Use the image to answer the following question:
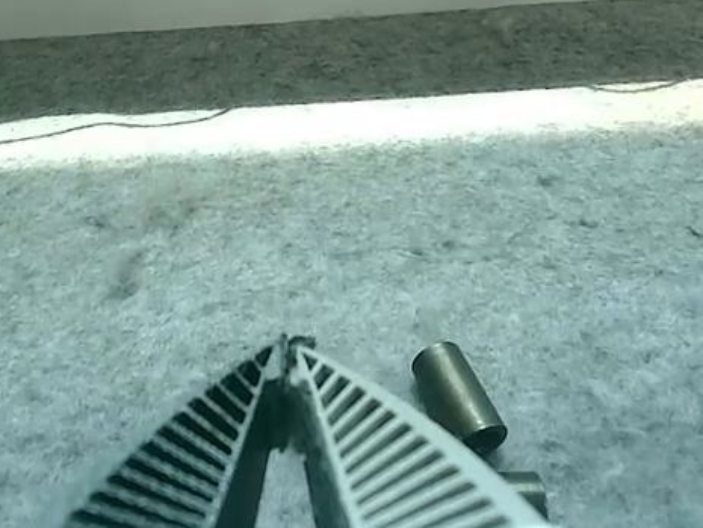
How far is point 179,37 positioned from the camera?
1.394 feet

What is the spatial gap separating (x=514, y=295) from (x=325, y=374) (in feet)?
0.52

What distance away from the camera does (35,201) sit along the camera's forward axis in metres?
0.31

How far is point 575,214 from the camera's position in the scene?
0.30 m

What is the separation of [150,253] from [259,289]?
53 mm

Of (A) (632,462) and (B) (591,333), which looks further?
(B) (591,333)

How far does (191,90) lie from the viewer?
1.239 ft

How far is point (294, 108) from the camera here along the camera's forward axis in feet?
1.19

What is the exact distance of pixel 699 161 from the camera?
1.050ft

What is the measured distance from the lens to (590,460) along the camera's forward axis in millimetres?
216

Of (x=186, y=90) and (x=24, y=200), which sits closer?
(x=24, y=200)

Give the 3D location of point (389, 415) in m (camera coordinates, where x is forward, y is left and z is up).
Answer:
(0.106, -0.006, -0.023)

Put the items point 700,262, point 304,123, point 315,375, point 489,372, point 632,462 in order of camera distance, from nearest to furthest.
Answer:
point 315,375, point 632,462, point 489,372, point 700,262, point 304,123

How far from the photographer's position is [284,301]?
0.26 metres

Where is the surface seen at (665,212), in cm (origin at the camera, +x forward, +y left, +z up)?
(29.5, -13.4, 2.2)

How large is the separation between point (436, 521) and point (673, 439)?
165 millimetres

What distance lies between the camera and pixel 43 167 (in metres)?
0.33

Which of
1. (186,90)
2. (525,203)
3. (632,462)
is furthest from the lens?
(186,90)

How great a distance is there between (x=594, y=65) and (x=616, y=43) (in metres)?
0.03

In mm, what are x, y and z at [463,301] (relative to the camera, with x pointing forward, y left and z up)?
(262, -43, -14)

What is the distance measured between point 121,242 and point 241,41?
0.18m

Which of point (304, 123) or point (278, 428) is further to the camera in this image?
point (304, 123)

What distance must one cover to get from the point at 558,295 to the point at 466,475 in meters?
0.18
